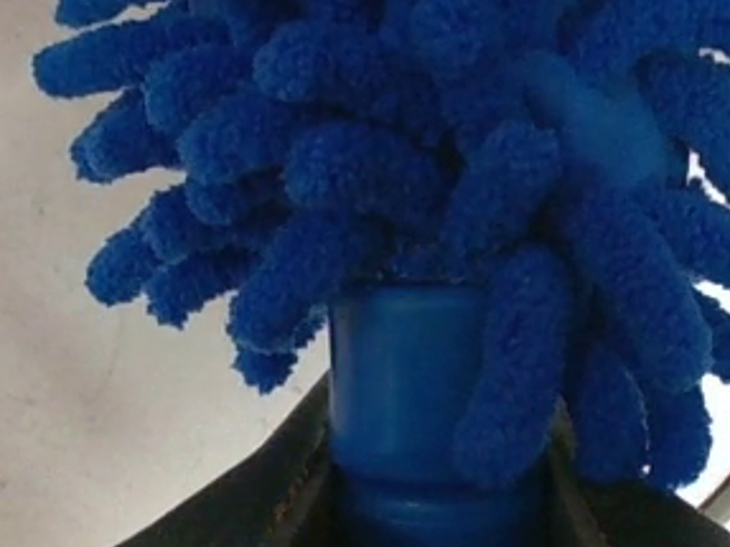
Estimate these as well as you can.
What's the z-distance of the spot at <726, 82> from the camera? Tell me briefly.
Relative to the camera, the spot at <726, 82> sits at a depth of 105 mm.
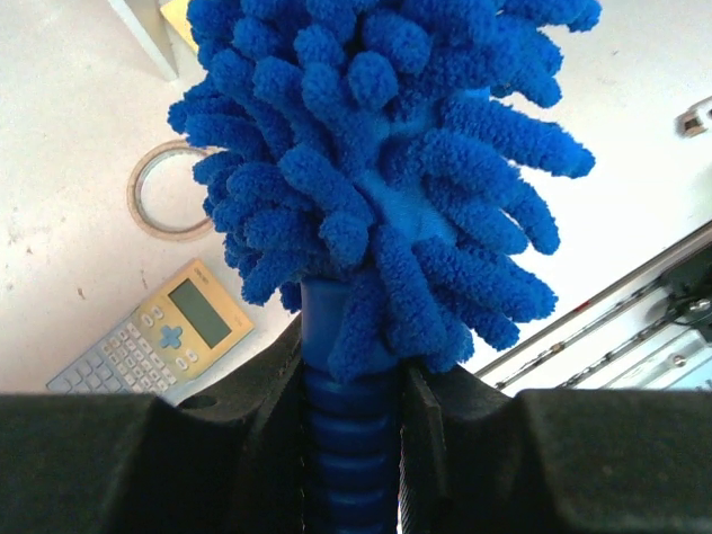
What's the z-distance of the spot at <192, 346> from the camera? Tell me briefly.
Relative to the camera, the spot at <192, 346> sits at a depth of 362 mm.
